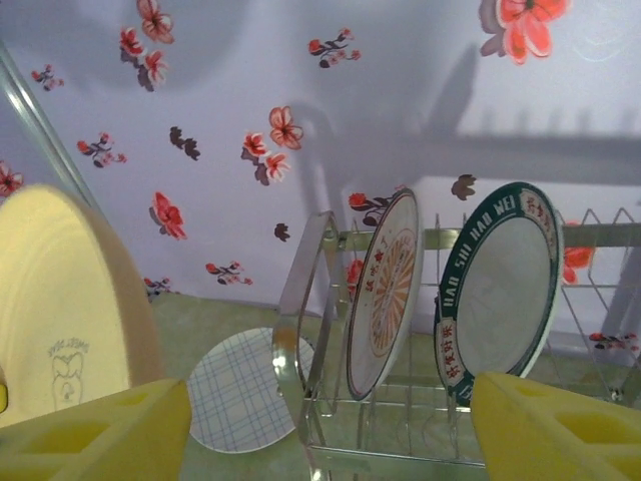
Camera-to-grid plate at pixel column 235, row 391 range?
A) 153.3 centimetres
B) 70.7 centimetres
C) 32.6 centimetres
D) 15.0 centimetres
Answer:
B
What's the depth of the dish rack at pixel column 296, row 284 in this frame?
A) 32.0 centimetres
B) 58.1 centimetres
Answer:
A
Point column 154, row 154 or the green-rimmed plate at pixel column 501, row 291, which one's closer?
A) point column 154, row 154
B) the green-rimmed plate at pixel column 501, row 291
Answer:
B
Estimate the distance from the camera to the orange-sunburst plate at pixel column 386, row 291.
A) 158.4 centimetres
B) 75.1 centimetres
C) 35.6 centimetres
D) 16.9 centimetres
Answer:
C
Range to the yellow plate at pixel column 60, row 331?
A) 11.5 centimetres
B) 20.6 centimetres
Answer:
B
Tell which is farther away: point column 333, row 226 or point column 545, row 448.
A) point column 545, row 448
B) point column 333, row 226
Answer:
B
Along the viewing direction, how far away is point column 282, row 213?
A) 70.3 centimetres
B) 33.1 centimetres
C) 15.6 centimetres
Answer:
A
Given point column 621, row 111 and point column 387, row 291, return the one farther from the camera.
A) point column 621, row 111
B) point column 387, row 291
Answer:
A
